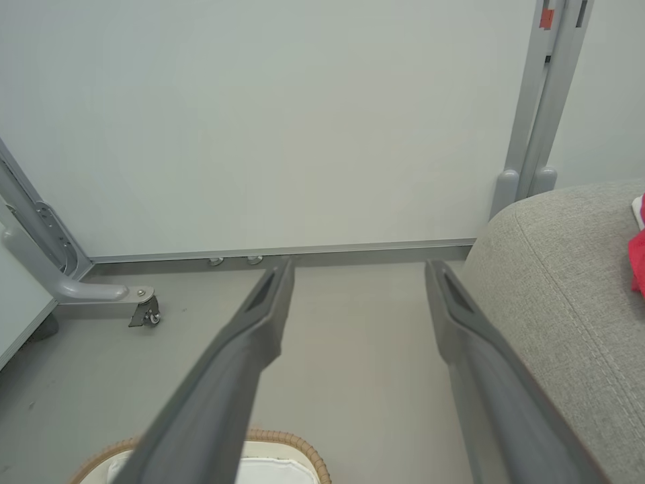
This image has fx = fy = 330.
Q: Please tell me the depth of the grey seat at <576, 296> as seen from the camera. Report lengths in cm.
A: Approximately 23.7 cm.
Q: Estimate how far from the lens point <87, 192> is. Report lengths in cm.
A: Approximately 70.1 cm.
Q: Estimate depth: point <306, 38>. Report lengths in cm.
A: Approximately 48.9 cm.
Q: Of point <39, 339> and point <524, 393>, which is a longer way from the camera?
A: Point <39, 339>.
